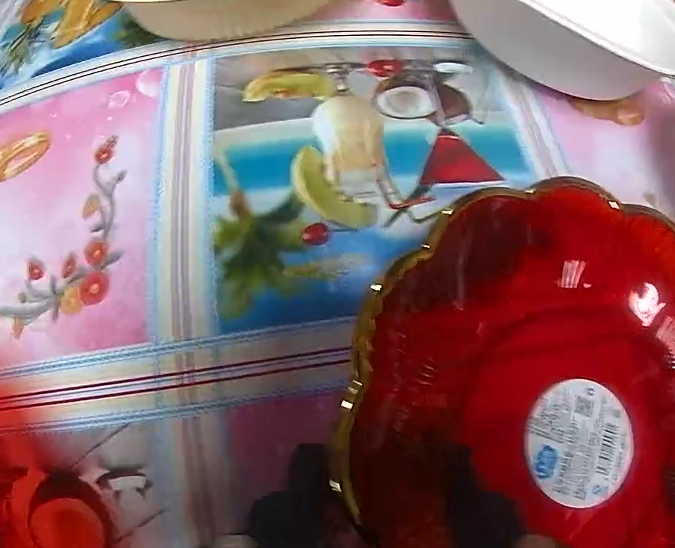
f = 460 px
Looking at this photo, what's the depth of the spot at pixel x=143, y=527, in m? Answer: 0.113 m.
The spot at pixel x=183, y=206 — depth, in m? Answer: 0.157 m.
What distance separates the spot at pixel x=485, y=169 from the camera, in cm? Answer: 17.2 cm.
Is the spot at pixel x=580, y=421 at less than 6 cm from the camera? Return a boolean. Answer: False
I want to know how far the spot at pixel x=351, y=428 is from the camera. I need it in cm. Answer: 10.4 cm.
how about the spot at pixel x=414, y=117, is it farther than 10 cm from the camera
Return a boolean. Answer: True
